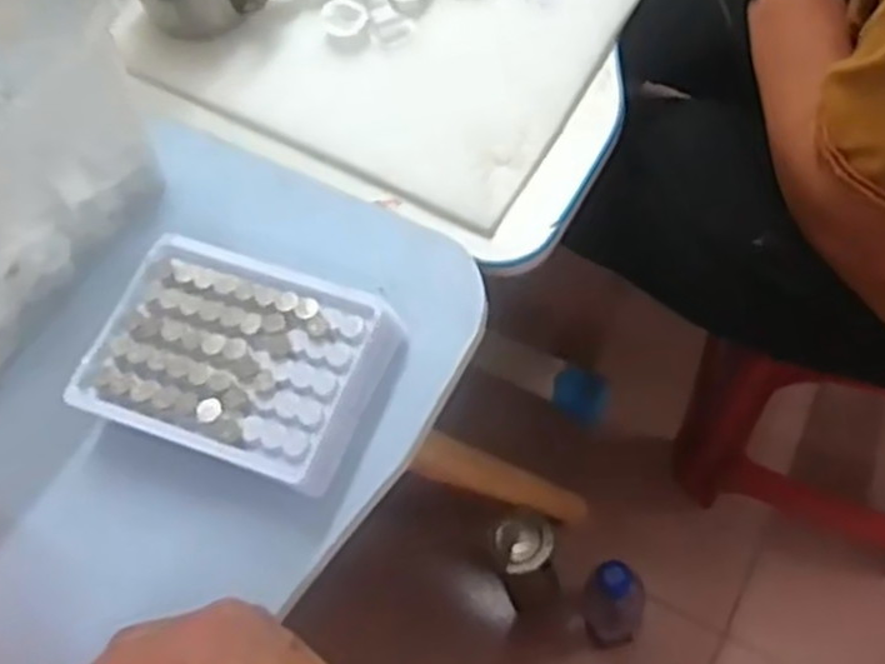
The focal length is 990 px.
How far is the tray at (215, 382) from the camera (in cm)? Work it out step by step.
Edges: (113, 310), (368, 407)
Real size: about 13.6 cm
Size in the image = sqrt((368 - 113)^2 + (407 - 310)^2) = 273 px
Distance = focal length * real size / size in the image = 990 * 13.6 / 273 = 49.3 cm
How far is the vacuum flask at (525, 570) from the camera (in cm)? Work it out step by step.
Edges: (518, 513), (530, 614)
Real size: about 10.9 cm
Size in the image = sqrt((530 - 518)^2 + (614 - 513)^2) = 102 px
Distance = focal length * real size / size in the image = 990 * 10.9 / 102 = 105.8 cm
